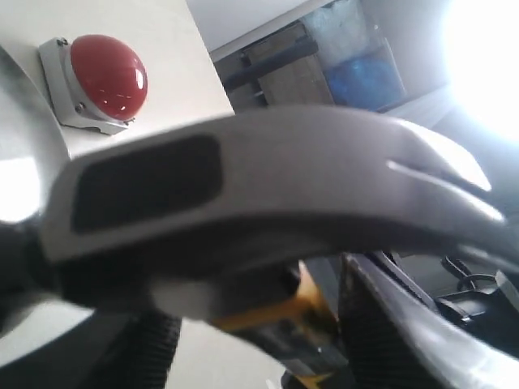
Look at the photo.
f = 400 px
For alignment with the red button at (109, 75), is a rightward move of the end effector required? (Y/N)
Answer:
N
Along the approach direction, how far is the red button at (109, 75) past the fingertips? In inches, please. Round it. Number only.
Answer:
11
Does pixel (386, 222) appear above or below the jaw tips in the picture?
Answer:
above
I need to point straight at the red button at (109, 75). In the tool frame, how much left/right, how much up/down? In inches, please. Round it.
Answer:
left by 6, up by 1
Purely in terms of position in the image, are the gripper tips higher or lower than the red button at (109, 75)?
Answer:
lower
